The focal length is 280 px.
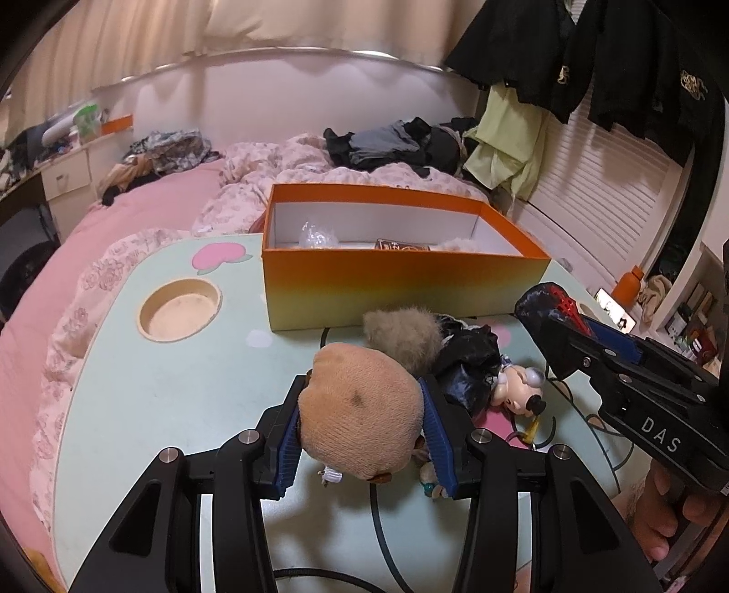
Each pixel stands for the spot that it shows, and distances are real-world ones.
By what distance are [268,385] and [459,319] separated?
160 millimetres

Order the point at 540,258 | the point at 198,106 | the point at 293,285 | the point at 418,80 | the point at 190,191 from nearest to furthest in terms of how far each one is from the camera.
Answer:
the point at 293,285, the point at 540,258, the point at 190,191, the point at 198,106, the point at 418,80

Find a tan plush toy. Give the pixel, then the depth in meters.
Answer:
(360, 420), 0.087 meters

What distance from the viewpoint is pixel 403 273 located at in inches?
6.92

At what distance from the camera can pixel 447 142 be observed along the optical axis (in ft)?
3.352

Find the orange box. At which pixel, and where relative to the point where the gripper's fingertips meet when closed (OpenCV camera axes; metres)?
[406, 292], offset (0.028, -0.046, 0.059)

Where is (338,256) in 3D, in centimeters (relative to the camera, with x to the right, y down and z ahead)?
(-1.5, -3.0, 15.7)

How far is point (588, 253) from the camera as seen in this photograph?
0.707 metres

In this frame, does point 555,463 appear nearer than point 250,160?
Yes

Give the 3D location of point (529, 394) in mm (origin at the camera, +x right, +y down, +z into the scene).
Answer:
(101, 52, 146)

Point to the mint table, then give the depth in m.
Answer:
(182,392), 0.142 m

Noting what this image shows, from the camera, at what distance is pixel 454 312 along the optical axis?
220 millimetres

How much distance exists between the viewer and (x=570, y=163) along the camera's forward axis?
69.7 cm

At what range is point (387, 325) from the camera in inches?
6.23

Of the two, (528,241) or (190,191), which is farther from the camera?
(190,191)

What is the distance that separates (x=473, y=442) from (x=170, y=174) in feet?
4.692

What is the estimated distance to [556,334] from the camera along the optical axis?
12.7 centimetres

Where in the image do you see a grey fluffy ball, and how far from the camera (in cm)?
(401,333), 15.1 cm

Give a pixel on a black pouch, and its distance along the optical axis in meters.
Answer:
(469, 365), 0.136 meters

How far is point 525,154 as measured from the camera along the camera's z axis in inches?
32.06

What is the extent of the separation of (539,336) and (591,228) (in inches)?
35.23

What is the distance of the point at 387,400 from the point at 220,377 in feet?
0.385
